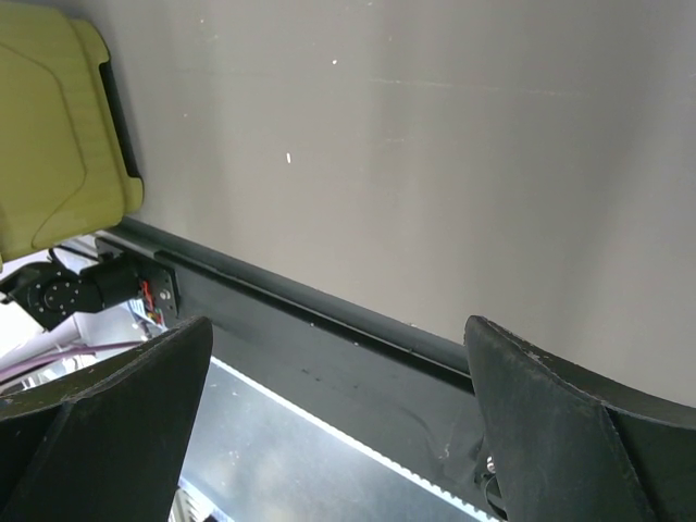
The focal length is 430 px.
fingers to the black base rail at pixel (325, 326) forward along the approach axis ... 13.9 cm
